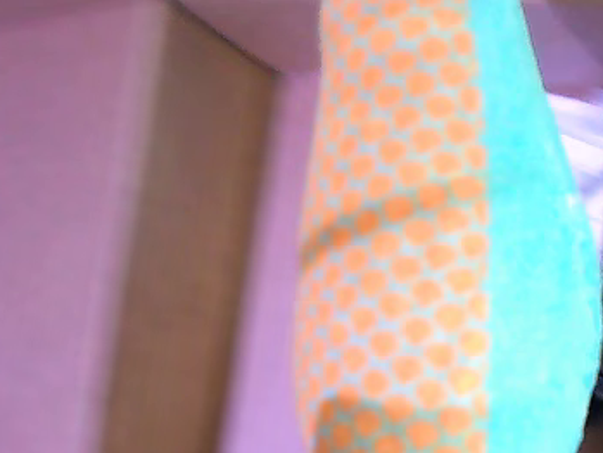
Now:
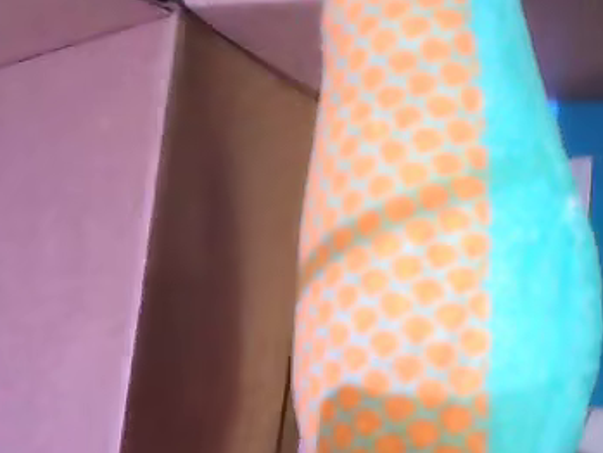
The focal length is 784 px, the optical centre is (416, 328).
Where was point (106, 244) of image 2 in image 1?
[94, 183]
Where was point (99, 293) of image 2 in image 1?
[87, 219]
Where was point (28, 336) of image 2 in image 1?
[25, 251]
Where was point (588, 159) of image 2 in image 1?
hidden
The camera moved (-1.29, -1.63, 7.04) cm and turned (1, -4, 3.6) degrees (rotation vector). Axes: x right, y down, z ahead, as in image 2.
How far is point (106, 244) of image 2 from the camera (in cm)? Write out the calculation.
Same point in image 1: (94, 183)
Lens distortion: small
Corrected for the turn = (94, 183) rotated by (-1, 4, -3.6) degrees = (149, 219)
Parallax in x = 149 − 106 = 43 px
Pixels from centre = 149 − 416 = -267 px
Depth = (focal length × move right − pixels from centre × move ahead) ÷ parallax = (784 × (-1.29) − (-267) × 7.04) ÷ 43 = (-1011.36 − (-1879.68)) ÷ 43 = 868.32 ÷ 43 = 20.2 cm
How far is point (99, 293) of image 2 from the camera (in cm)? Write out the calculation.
Same point in image 1: (87, 219)
Lens distortion: small
Corrected for the turn = (87, 219) rotated by (-1, 4, -3.6) degrees = (145, 254)
Parallax in x = 145 − 99 = 46 px
Pixels from centre = 145 − 416 = -271 px
Depth = (focal length × move right − pixels from centre × move ahead) ÷ parallax = (784 × (-1.29) − (-271) × 7.04) ÷ 46 = (-1011.36 − (-1907.84)) ÷ 46 = 896.48 ÷ 46 = 19.5 cm
